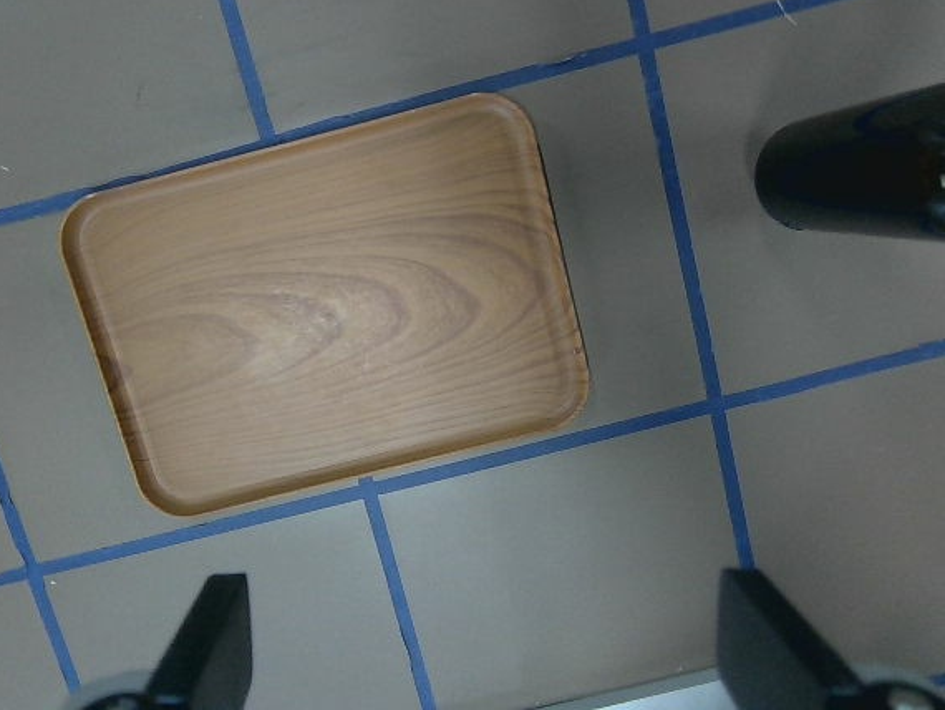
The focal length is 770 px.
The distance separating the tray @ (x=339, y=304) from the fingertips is 35.1 centimetres.
